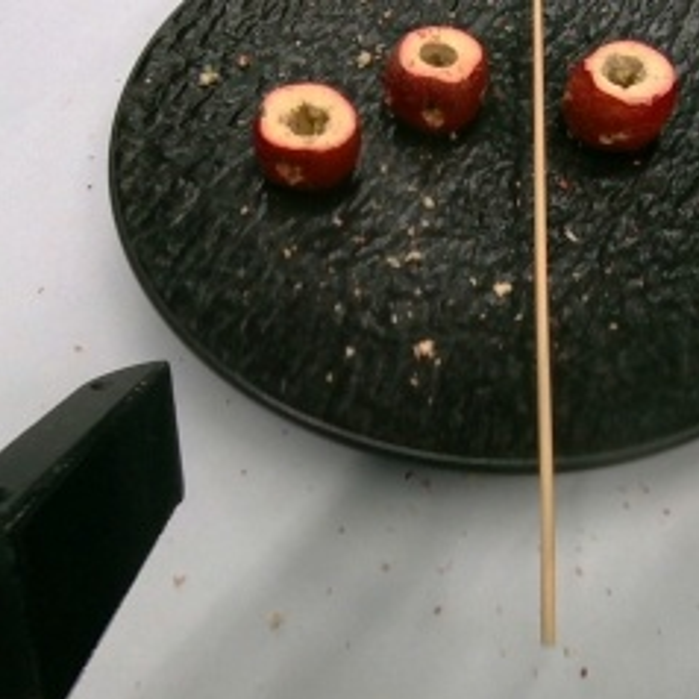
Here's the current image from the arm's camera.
the thin wooden skewer near [541, 353] depth estimate:
15 centimetres
the red hollowed fruit near [621, 95] grip opening:
3 centimetres
range to the black textured plate near [348, 295]:
16 centimetres
